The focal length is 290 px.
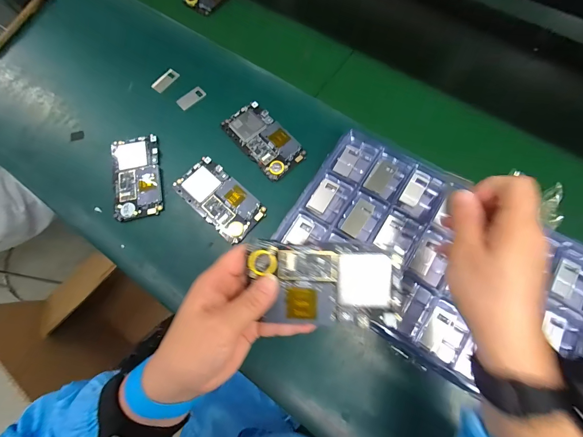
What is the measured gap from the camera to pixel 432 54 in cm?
60.7

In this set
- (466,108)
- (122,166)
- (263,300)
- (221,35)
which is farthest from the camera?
(466,108)

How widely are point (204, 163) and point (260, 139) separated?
0.088 metres

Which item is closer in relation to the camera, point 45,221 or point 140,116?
point 140,116

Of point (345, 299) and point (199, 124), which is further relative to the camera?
point (199, 124)

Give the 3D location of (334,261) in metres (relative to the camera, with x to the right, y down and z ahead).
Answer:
(0.035, 0.035, 0.237)

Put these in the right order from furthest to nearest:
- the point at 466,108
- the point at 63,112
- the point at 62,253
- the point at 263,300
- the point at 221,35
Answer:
the point at 62,253 → the point at 466,108 → the point at 221,35 → the point at 63,112 → the point at 263,300

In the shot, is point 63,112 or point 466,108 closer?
point 63,112

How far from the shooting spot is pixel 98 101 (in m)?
0.466

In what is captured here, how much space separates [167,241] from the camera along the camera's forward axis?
391mm

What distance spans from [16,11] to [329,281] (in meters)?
0.717

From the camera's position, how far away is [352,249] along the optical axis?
0.771 ft

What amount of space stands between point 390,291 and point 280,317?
9.1cm

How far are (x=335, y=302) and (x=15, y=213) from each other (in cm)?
75.7

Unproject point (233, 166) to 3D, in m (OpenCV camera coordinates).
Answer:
(-0.081, -0.073, 0.410)

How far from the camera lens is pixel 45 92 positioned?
479mm

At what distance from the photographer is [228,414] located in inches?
16.10

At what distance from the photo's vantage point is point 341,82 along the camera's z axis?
66.2 cm

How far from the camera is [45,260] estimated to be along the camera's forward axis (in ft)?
3.731

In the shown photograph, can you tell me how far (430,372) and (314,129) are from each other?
0.375 meters

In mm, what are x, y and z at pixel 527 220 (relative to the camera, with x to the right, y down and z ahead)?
(154, 1, 190)

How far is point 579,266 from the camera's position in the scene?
33.1cm

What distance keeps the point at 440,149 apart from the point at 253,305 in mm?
581
